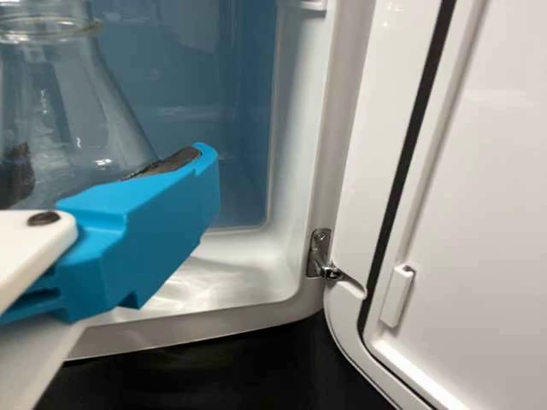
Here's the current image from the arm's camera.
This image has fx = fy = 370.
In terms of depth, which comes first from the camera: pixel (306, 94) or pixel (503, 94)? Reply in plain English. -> It's pixel (503, 94).
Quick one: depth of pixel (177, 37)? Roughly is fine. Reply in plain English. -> Somewhere near 33 centimetres.
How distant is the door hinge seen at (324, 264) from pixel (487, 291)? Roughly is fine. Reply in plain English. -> I get 8 centimetres.
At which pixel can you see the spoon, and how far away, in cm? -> No spoon in view, so I can't say.
